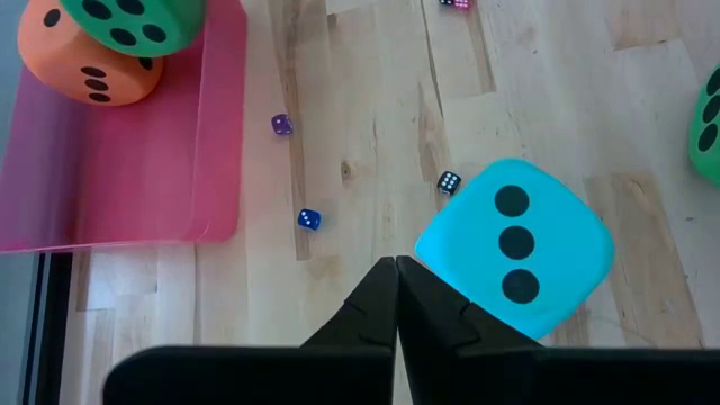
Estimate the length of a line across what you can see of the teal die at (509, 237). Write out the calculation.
Real size ≈ 7.8 cm
Edges: (459, 193), (582, 301)
Size in pixels = √((582 − 459)² + (301 − 193)²) = 164 px
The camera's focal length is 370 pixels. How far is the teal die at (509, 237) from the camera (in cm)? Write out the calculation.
Distance = focal length × real size ÷ size in pixels = 370 × 7.8 ÷ 164 = 17.6 cm
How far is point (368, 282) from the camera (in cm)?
8.5
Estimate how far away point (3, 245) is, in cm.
29.3
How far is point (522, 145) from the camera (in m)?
0.27
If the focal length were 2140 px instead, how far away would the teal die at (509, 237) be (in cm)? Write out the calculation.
Distance = focal length × real size ÷ size in pixels = 2140 × 7.8 ÷ 164 = 101.8 cm
